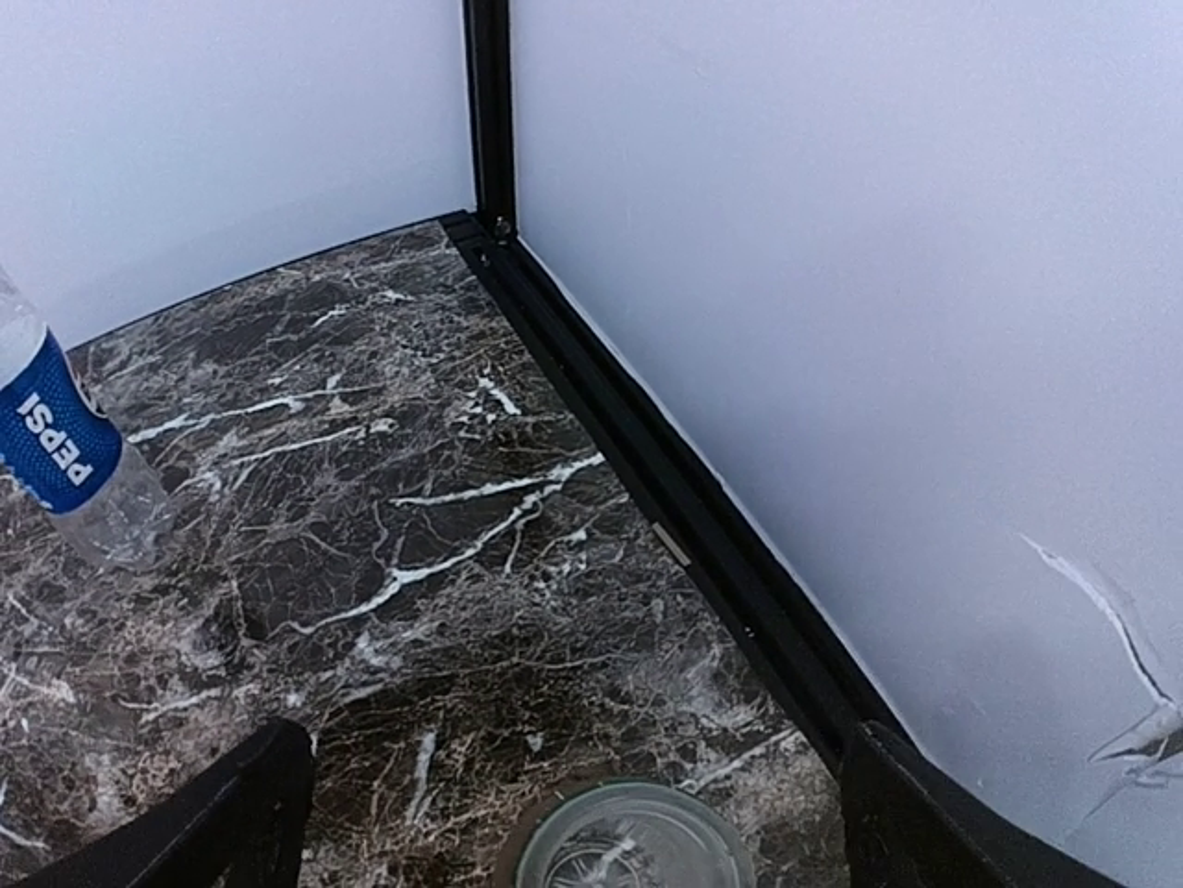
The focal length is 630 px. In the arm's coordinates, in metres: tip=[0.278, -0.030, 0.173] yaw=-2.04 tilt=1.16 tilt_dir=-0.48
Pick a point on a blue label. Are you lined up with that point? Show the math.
Blue label: at (60, 444)
Spot straight below the gripper: (567, 849)
Error right in the image ≈ -0.227 m
Error up in the image ≈ 0.121 m
Image right, in the arm's axes = (cos(yaw), sin(yaw)) = (cos(-2.04), sin(-2.04)) = (-0.452, -0.892)
Image up, in the arm's axes = (-sin(yaw), cos(yaw)) = (0.892, -0.452)
Move = error right × image right + error up × image up = -0.227 × (-0.452, -0.892) + 0.121 × (0.892, -0.452) = (0.211, 0.148) m
Goal = tip + move = (0.278, -0.030) + (0.211, 0.148) = (0.489, 0.118) m
Length of the move = √(0.211² + 0.148²) = 0.258 m
Lined up (within 0.02 m)? 0.258 ≥ 0.02, so no
